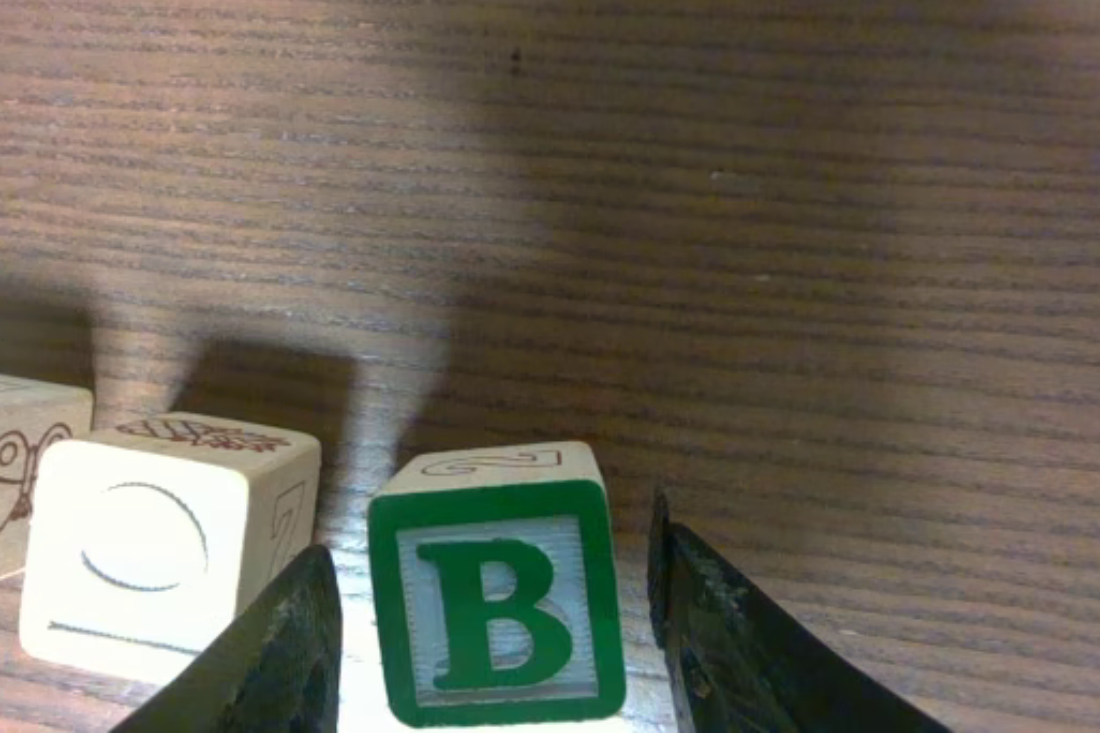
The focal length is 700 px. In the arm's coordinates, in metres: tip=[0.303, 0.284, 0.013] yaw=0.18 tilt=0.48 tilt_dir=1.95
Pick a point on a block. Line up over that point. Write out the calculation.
Block: pixel (492, 541)
Where the gripper would land: (476, 599)
Error right in the picture ~ 0.003 m
Error up in the picture ~ 0.011 m
Picture right, in the arm's axes = (cos(yaw), sin(yaw)) = (cos(0.18), sin(0.18)) = (0.984, 0.179)
Picture up, in the arm's axes = (-sin(yaw), cos(yaw)) = (-0.179, 0.984)
Move = error right * picture right + error up * picture up = 0.003 * (0.984, 0.179) + 0.011 * (-0.179, 0.984) = (0.001, 0.011) m
Target = tip + move = (0.303, 0.284) + (0.001, 0.011) = (0.304, 0.295) m
Distance to move = sqrt(0.001**2 + 0.011**2) = 0.011 m
Already lined up (within 0.02 m)? 0.011 < 0.02, so yes
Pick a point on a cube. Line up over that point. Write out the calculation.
Cube: pixel (176, 496)
Where the gripper would land: (476, 599)
Error right in the picture ~ -0.038 m
Error up in the picture ~ 0.014 m
Picture right, in the arm's axes = (cos(yaw), sin(yaw)) = (cos(0.18), sin(0.18)) = (0.984, 0.179)
Picture up, in the arm's axes = (-sin(yaw), cos(yaw)) = (-0.179, 0.984)
Move = error right * picture right + error up * picture up = -0.038 * (0.984, 0.179) + 0.014 * (-0.179, 0.984) = (-0.040, 0.007) m
Target = tip + move = (0.303, 0.284) + (-0.040, 0.007) = (0.263, 0.291) m
Distance to move = sqrt((-0.040)**2 + 0.007**2) = 0.041 m
Already lined up (within 0.02 m)? 0.041 >= 0.02, so no
